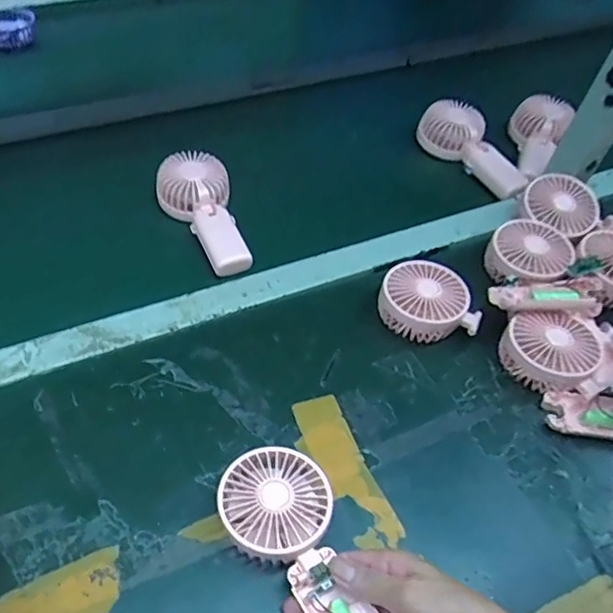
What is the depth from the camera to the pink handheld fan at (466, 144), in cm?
73.0
